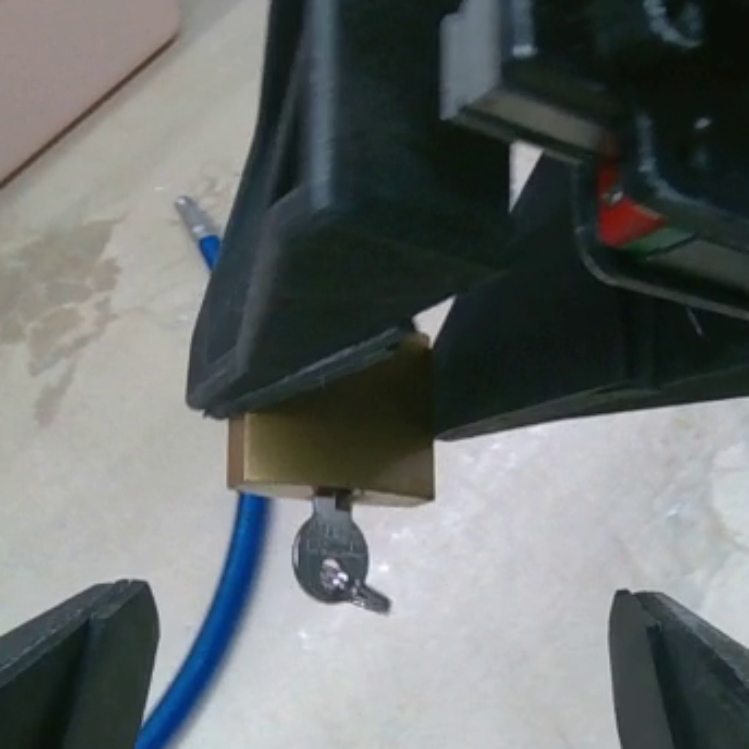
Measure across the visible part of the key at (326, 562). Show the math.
Actual span ≈ 1.2 cm
Edges: (294, 575), (366, 548)
Apparent span = √((366 - 294)² + (575 - 548)²) = 77 px
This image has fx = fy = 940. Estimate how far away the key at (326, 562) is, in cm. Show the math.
Distance = focal length · actual span / apparent span = 940 · 1.2 / 77 = 14.6 cm
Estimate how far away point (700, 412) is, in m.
0.383
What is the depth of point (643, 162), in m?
0.071
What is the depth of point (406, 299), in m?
0.095
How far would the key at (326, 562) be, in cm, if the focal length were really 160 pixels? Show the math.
Distance = focal length · actual span / apparent span = 160 · 1.2 / 77 = 2.5 cm
